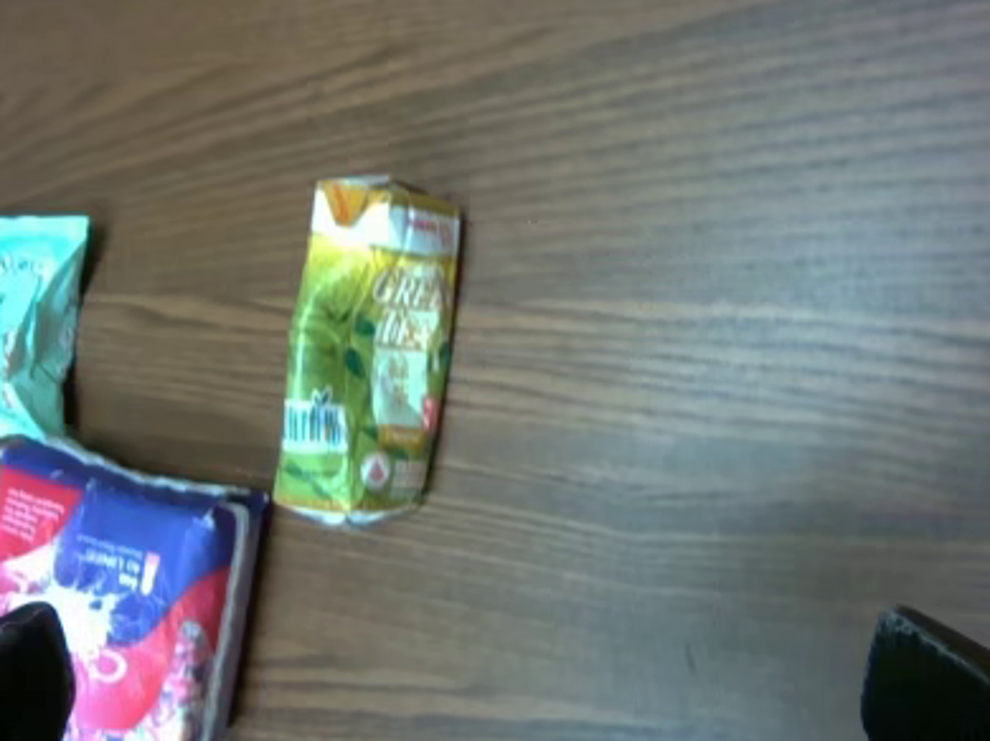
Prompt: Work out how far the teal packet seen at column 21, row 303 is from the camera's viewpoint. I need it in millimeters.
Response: around 427mm

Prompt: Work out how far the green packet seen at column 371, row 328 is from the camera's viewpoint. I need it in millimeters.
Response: around 332mm

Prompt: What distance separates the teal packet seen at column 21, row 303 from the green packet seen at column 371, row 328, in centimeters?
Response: around 21.5cm

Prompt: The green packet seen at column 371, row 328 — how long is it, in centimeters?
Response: around 13.4cm

